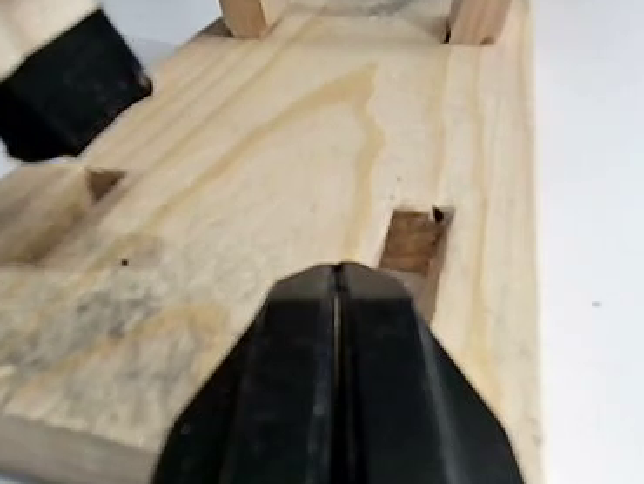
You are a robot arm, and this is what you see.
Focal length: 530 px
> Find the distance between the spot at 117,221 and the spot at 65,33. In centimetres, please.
4.7 cm
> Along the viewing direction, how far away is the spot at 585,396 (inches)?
4.1 in
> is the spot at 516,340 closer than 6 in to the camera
Yep
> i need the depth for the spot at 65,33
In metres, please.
0.103 m
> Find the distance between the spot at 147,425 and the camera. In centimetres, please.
8.8 cm
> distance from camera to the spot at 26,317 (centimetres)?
10.8 cm
